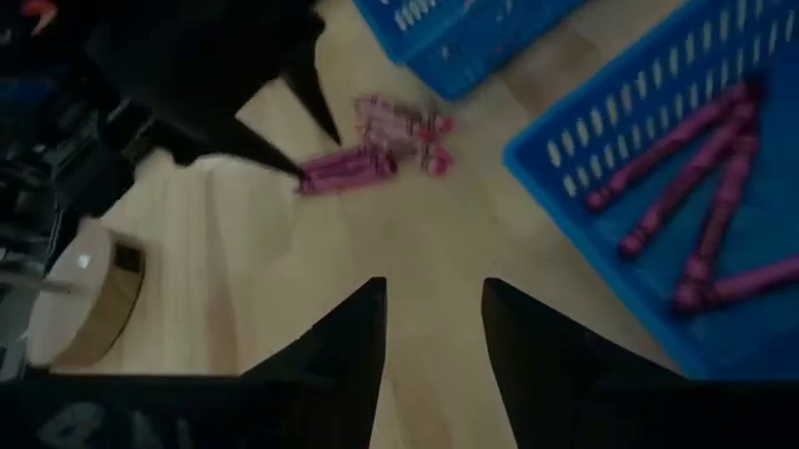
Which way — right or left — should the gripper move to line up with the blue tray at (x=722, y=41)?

Right.

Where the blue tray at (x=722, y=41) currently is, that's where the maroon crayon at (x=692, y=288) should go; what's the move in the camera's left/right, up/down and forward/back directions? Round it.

2 centimeters right / 10 centimeters up / 1 centimeter forward.

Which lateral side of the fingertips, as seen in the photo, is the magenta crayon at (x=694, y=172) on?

Right.

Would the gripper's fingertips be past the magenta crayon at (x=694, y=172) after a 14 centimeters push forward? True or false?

True.

